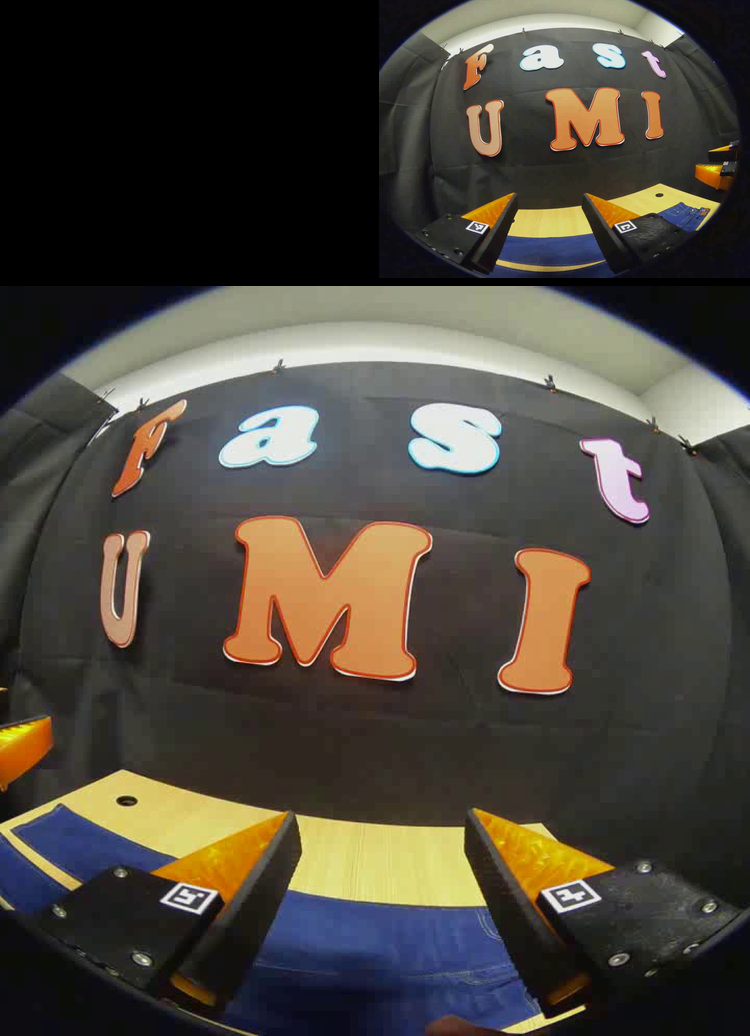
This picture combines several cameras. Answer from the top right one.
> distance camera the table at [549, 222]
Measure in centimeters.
54.3 cm
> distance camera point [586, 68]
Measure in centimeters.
56.7 cm
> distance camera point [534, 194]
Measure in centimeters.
64.1 cm
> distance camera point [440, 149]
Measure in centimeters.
50.0 cm
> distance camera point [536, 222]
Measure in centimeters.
54.0 cm
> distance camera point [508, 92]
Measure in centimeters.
56.7 cm
